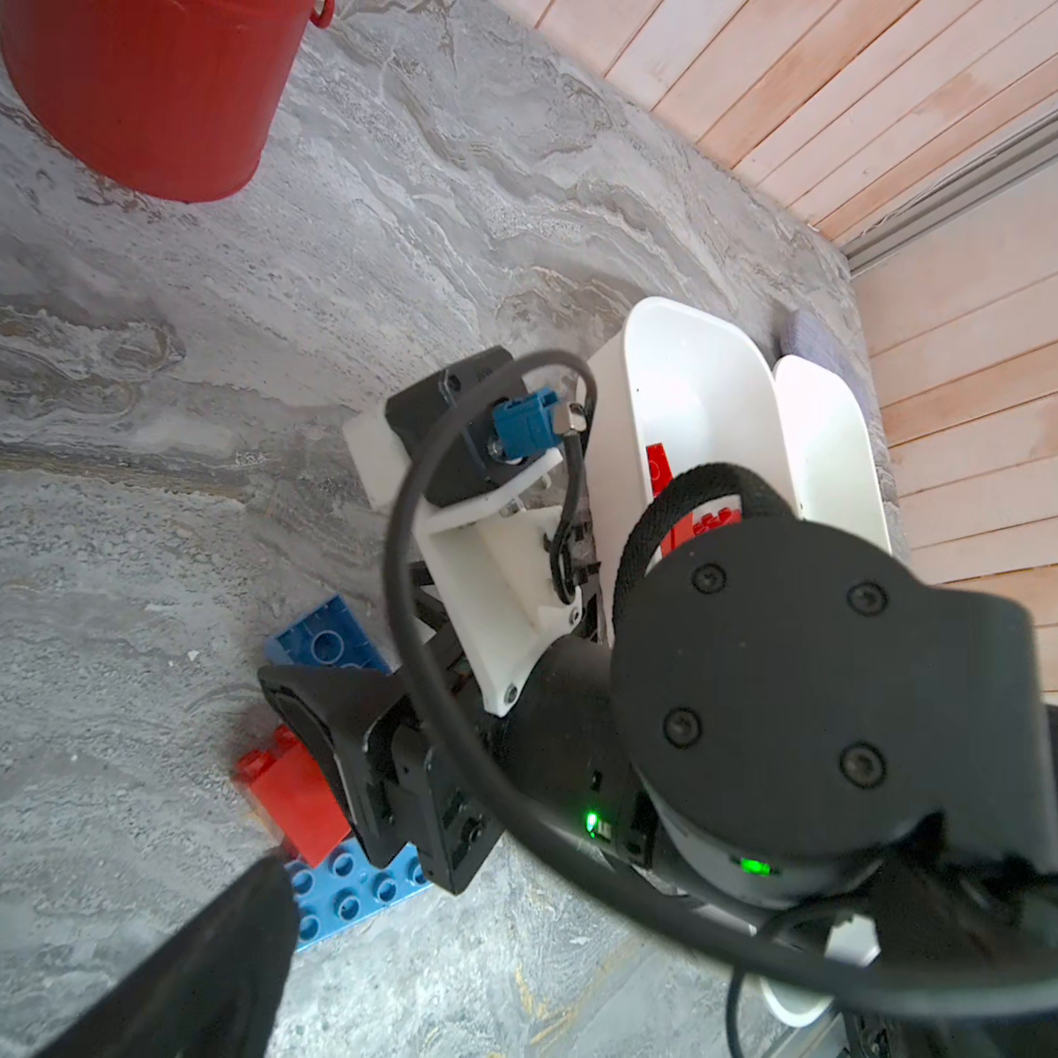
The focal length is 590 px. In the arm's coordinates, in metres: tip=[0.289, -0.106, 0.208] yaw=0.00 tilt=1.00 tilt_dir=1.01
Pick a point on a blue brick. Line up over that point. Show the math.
Blue brick: pixel (345, 890)
Where the gripper would land: (282, 819)
Gap right in the image ≈ 0.033 m
Gap up in the image ≈ -0.028 m
Image right, in the arm's axes = (cos(yaw), sin(yaw)) = (cos(0.00), sin(0.00)) = (1.000, 0.000)
Image up, in the arm's axes = (-sin(yaw), cos(yaw)) = (0.000, 1.000)
Move = gap right · image right + gap up · image up = 0.033 · (1.000, 0.000) + (-0.028) · (0.000, 1.000) = (0.033, -0.028) m
New position = tip + move = (0.289, -0.106) + (0.033, -0.028) = (0.322, -0.134) m
Length of the move = √(0.033² + (-0.028)²) = 0.043 m
Lined up already (within 0.02 m)? 0.043 ≥ 0.02, so no
